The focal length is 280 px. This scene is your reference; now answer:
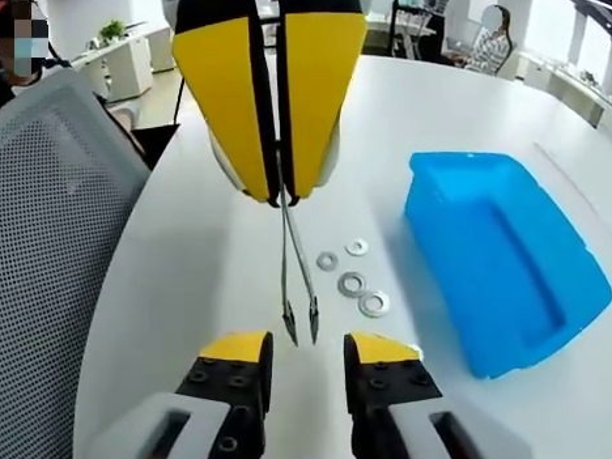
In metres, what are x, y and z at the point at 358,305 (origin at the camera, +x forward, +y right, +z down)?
(0.169, 0.033, 0.049)

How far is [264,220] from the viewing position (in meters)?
0.220

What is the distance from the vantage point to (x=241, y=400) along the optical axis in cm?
6.6

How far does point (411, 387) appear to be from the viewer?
0.069m

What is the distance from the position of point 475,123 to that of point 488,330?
37.7 centimetres

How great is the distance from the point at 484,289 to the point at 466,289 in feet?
0.060

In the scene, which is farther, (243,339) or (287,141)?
(243,339)

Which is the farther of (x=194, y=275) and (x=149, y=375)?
(x=194, y=275)

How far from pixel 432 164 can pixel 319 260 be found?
0.115 m

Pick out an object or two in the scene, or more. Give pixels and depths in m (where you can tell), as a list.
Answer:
- blue container (434, 224): 0.174 m
- tweezers (285, 233)

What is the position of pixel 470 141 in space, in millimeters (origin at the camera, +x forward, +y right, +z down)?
(320, 228, -118)

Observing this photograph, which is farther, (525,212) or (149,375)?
(525,212)

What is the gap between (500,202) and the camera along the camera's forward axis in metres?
0.221

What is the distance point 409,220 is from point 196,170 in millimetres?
212

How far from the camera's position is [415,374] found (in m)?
0.075

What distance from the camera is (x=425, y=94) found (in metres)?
0.435

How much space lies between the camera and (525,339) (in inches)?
5.45

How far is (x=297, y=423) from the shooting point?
12.1 cm
